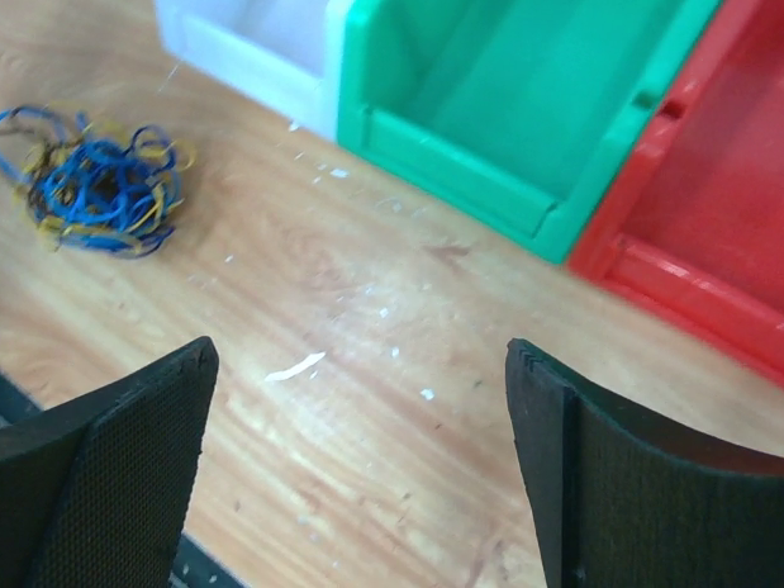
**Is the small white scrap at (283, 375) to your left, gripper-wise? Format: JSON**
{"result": true}

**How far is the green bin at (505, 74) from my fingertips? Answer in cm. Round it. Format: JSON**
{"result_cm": 19}

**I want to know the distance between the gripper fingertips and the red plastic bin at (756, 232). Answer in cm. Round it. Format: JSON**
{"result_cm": 20}

